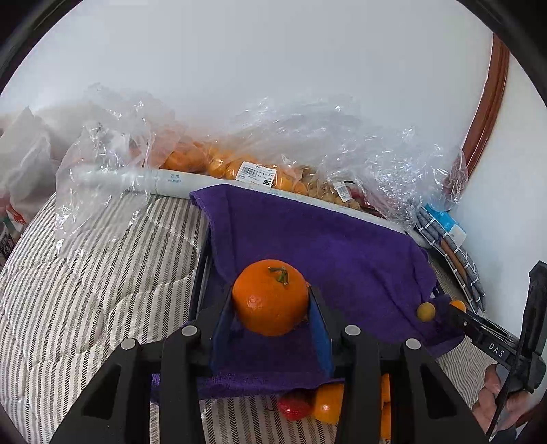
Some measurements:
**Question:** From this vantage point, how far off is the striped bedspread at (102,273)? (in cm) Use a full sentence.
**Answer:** Along the camera's viewing axis, the striped bedspread at (102,273) is 14.6 cm out.

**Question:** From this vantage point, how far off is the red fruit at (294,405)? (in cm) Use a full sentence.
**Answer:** Along the camera's viewing axis, the red fruit at (294,405) is 10.4 cm out.

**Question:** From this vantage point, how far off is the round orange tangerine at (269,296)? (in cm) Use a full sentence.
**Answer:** Along the camera's viewing axis, the round orange tangerine at (269,296) is 10.0 cm out.

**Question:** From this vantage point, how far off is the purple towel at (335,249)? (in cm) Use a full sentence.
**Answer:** Along the camera's viewing axis, the purple towel at (335,249) is 26.6 cm out.

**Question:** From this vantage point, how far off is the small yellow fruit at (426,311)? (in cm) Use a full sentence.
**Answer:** Along the camera's viewing axis, the small yellow fruit at (426,311) is 19.5 cm out.

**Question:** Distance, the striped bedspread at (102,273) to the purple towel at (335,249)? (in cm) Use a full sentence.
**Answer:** The vector from the striped bedspread at (102,273) to the purple towel at (335,249) has a length of 26.9 cm.

